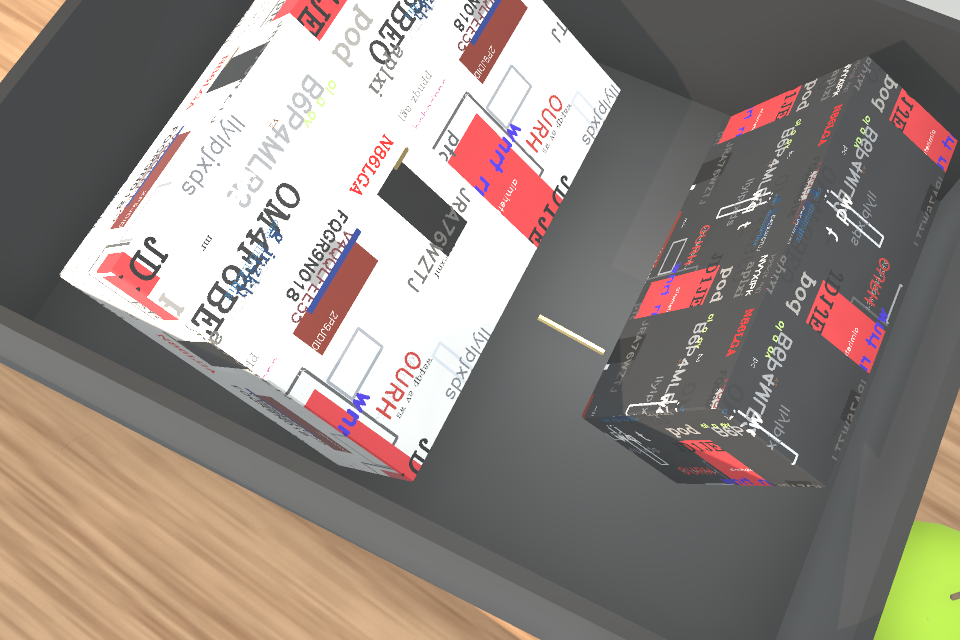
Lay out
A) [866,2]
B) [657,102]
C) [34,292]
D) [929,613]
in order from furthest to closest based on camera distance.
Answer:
[657,102], [34,292], [866,2], [929,613]

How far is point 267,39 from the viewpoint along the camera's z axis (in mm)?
412

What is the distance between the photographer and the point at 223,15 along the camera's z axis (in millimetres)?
572

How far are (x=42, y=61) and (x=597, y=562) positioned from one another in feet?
1.08

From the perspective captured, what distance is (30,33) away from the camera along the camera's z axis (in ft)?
1.96

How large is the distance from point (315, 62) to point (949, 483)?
1.146 feet

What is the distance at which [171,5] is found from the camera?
1.714 ft

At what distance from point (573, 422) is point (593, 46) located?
0.21 metres

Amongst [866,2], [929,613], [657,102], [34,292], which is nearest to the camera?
[929,613]

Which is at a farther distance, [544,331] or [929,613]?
[544,331]

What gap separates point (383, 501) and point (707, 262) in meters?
0.18

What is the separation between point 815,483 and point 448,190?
19.5cm

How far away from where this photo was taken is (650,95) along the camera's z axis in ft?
1.90

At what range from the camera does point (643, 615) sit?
1.553 ft

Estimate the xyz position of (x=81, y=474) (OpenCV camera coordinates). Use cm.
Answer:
(-19.0, 7.4, 50.1)

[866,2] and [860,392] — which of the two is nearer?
[860,392]

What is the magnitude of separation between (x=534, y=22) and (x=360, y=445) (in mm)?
212

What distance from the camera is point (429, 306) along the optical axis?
0.46 metres

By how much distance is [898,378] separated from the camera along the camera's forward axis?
0.46 meters

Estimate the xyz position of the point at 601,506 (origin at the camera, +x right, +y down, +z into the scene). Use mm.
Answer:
(57, 87, 492)

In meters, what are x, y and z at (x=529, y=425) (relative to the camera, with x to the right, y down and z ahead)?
(0.024, 0.051, 0.507)

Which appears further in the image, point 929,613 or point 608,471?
point 608,471

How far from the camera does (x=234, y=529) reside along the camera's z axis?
0.49 metres
